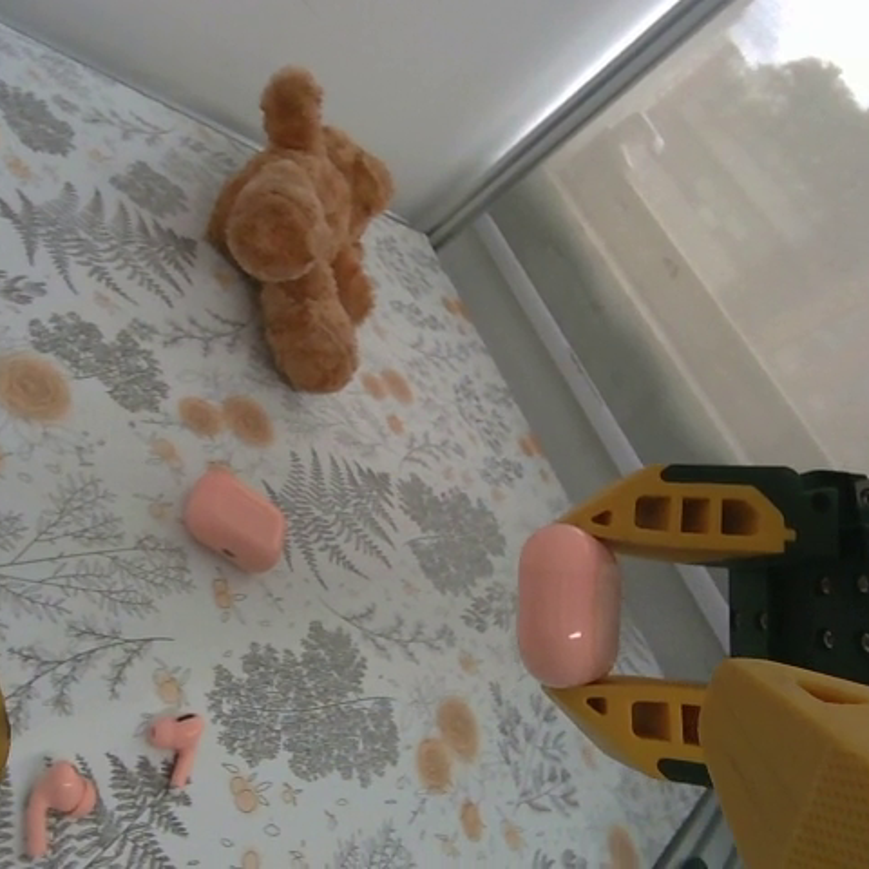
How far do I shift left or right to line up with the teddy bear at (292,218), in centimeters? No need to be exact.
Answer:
3 cm to the left.
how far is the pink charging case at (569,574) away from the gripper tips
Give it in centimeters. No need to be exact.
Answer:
11 cm.
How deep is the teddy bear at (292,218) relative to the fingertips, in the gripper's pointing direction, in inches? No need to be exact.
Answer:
15 in.
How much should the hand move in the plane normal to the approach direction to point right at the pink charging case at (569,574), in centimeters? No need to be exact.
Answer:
6 cm to the right / 4 cm down.
